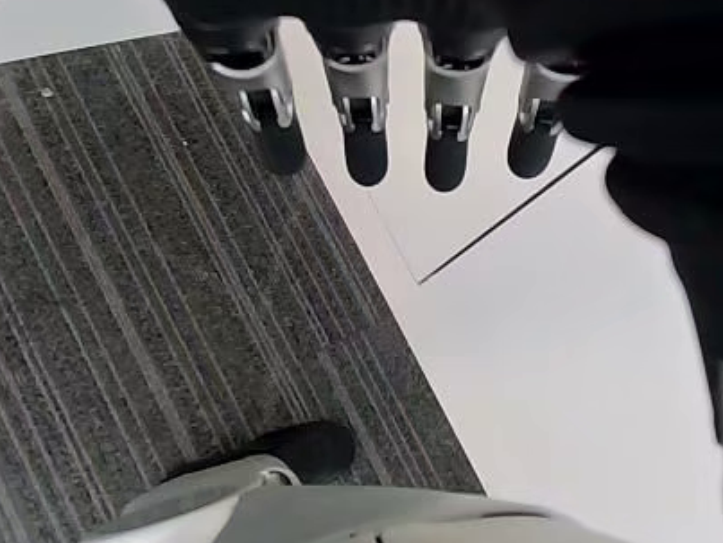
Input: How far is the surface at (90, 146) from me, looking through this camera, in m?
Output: 0.687 m
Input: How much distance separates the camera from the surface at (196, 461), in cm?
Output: 61.5 cm
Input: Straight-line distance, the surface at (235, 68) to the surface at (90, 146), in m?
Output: 0.621 m
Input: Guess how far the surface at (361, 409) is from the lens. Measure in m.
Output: 0.668 m
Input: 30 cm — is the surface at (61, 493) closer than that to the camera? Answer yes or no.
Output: no
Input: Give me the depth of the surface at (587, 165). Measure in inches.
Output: 13.3 in
